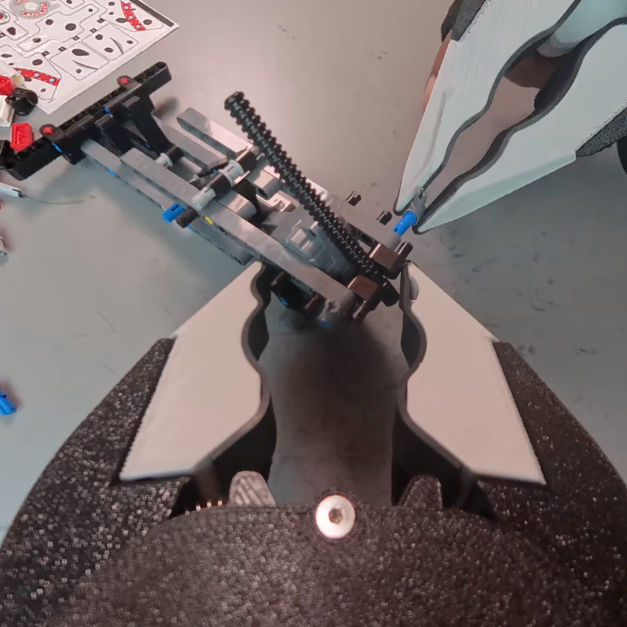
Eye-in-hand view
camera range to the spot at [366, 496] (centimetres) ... 15.1
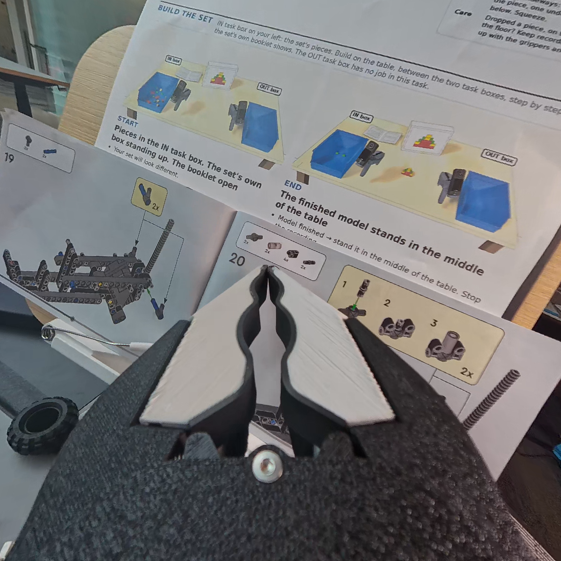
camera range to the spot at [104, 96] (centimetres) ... 19.3
